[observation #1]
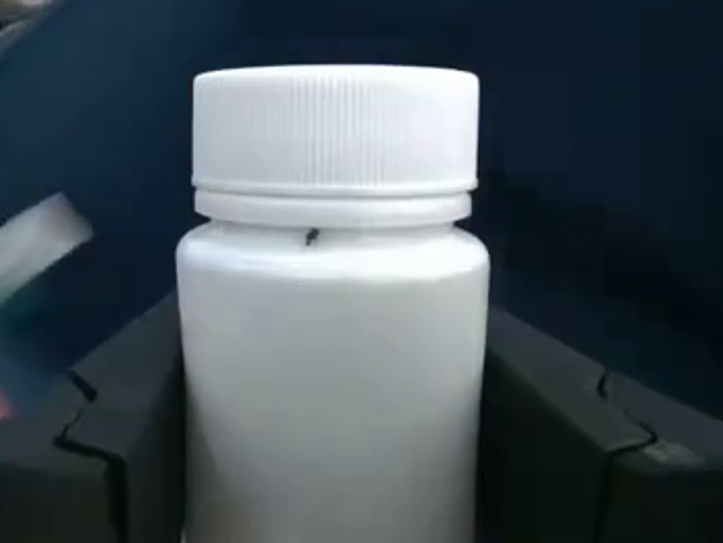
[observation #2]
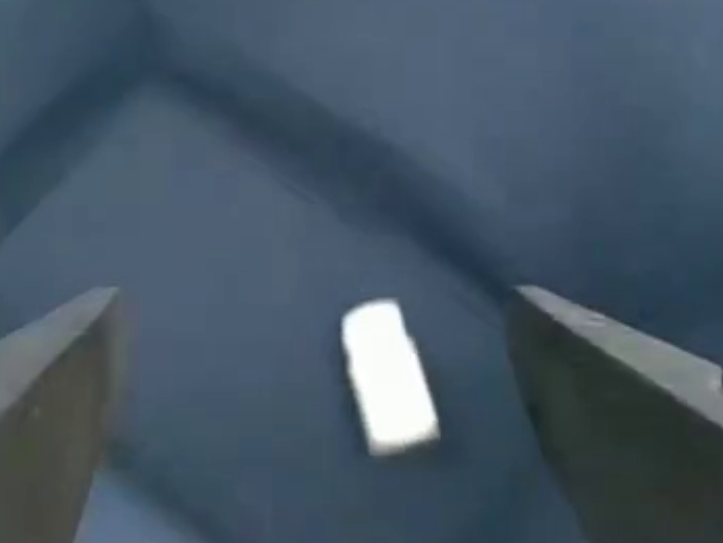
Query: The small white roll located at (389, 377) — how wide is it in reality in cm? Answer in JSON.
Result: {"result_cm": 4.3}
